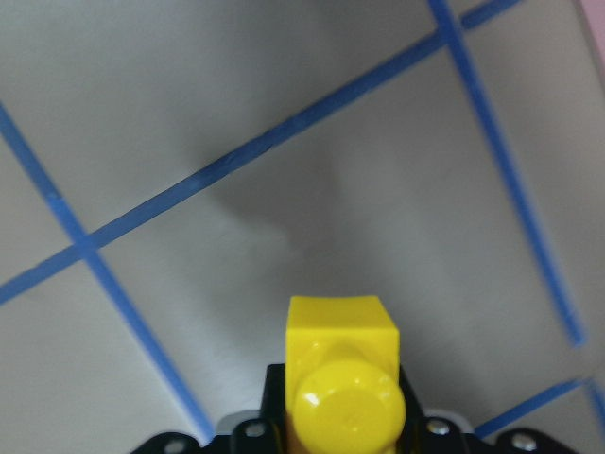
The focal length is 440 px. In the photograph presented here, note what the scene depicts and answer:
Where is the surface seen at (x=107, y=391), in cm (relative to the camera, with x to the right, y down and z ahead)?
(-12.6, 10.3, 27.8)

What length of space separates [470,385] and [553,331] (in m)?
0.066

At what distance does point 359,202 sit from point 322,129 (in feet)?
0.161

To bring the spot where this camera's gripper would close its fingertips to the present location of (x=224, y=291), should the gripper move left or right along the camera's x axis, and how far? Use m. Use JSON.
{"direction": "left", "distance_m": 0.062}

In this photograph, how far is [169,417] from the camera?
0.934ft

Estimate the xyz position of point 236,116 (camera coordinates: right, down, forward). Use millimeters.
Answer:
(-39, -64, 251)

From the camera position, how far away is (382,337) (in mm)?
124

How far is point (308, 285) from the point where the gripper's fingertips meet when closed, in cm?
11.6

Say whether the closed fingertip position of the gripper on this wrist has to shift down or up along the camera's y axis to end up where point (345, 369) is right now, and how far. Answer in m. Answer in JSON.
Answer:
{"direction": "up", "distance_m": 0.022}

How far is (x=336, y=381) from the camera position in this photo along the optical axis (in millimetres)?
111

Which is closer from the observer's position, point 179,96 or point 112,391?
point 179,96

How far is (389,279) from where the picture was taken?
0.276 m

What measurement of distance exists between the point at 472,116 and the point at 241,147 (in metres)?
0.137

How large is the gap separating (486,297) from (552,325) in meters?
0.052

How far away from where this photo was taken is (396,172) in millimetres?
263

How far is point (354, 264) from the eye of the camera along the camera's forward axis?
0.273 metres

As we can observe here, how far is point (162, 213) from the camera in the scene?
258 mm

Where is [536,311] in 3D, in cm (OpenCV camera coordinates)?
(15.2, 5.4, 28.7)

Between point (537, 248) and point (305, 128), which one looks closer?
point (305, 128)

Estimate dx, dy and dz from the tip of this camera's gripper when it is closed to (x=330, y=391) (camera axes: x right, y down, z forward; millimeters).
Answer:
(-6, -17, -50)

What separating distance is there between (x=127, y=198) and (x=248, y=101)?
90mm

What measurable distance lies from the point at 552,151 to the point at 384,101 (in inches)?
4.29

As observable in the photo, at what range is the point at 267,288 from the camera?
272 mm

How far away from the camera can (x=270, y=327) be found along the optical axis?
0.909 ft

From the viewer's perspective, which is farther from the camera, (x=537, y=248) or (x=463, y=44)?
(x=537, y=248)
